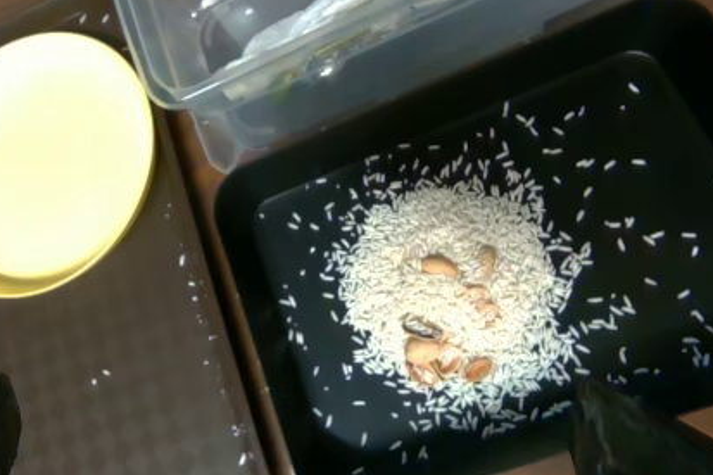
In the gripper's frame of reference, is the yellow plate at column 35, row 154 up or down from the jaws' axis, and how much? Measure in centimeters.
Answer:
It's 4.9 centimeters down in the gripper's frame.
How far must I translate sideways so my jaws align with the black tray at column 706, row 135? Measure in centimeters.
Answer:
Estimate: 21.9 centimeters right.
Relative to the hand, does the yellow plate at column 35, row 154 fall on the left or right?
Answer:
I'm going with left.
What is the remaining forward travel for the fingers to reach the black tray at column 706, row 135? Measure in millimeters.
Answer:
Approximately 213 millimeters.
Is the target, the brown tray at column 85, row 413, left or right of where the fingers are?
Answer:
Left, I think.
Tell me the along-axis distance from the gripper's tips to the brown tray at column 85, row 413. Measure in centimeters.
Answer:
18.9 centimeters or so.
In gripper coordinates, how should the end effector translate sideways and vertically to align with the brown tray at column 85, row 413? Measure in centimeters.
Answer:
The gripper should go 12.4 centimeters left and 17.8 centimeters down.
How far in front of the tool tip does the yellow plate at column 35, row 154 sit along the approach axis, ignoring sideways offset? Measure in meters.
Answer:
Approx. 0.300 meters.
